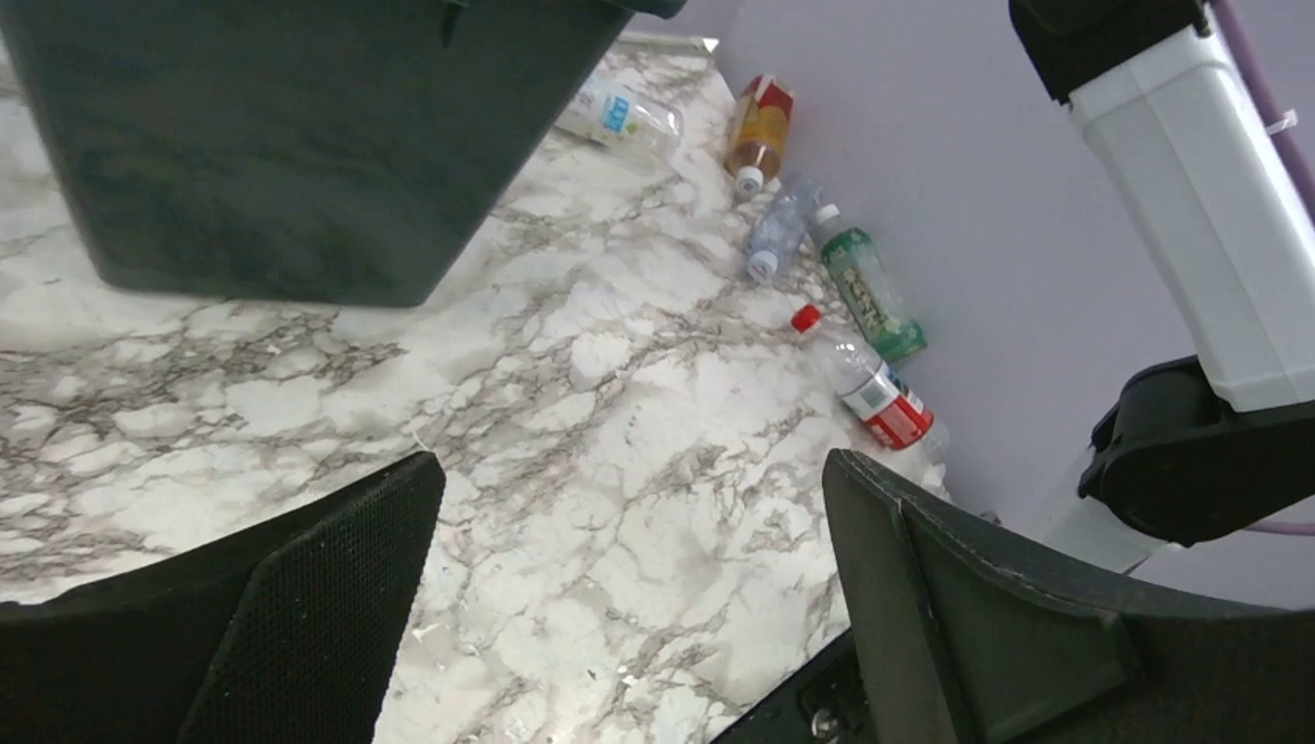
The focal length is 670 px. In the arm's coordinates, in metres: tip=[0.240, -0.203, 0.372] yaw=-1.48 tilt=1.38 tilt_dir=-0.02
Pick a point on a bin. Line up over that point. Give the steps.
Bin: pixel (289, 138)
Where the gripper would land: (360, 637)
Gap right in the picture ≈ -0.102 m
Gap up in the picture ≈ 0.205 m
Picture right, in the arm's axes = (cos(yaw), sin(yaw)) = (cos(-1.48), sin(-1.48)) = (0.091, -0.996)
Picture up, in the arm's axes = (-sin(yaw), cos(yaw)) = (0.996, 0.091)
Move = gap right · picture right + gap up · picture up = -0.102 · (0.091, -0.996) + 0.205 · (0.996, 0.091) = (0.195, 0.120) m
Goal = tip + move = (0.240, -0.203) + (0.195, 0.120) = (0.435, -0.083) m
Distance to move = √(0.195² + 0.120²) = 0.229 m
Lined up before the move (within 0.02 m)? 0.229 ≥ 0.02, so no
